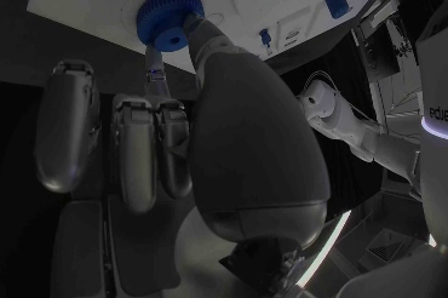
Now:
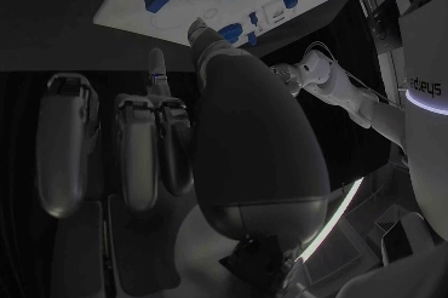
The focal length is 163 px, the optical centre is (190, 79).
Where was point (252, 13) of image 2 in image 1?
[263, 31]
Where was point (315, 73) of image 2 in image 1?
[320, 105]
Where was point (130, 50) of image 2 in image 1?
[95, 64]
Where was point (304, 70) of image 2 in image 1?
[309, 103]
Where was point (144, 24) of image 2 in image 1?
[111, 24]
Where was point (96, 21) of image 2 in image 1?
[30, 7]
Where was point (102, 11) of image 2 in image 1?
out of view
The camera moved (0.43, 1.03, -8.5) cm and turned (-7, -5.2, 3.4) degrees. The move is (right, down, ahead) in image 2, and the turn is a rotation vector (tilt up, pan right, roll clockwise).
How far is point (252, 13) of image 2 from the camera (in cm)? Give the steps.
In image 1: (263, 31)
Lens distortion: too large to triangulate
Depth ~ 28.2 cm
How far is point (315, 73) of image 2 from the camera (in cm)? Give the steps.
In image 1: (320, 105)
Lens distortion: too large to triangulate
Depth ~ 40.5 cm
